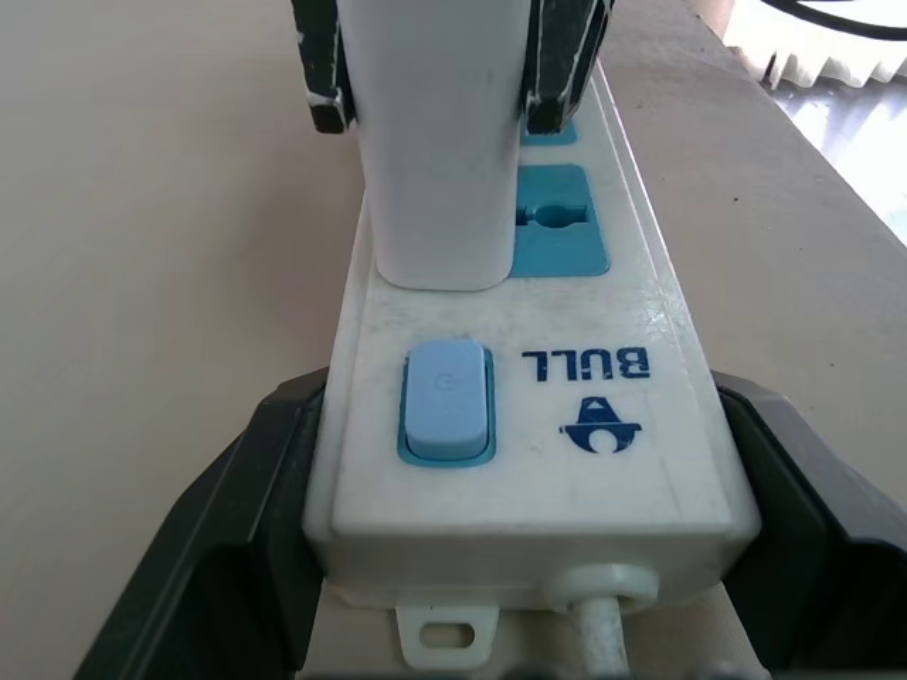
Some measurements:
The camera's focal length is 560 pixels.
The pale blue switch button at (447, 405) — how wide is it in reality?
1.1 cm
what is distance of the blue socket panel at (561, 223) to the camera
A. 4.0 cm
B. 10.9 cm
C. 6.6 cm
B. 10.9 cm
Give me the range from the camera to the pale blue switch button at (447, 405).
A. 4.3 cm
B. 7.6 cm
B. 7.6 cm
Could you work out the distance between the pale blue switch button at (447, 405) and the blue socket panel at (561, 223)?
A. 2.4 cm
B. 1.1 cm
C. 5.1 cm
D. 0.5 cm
C. 5.1 cm
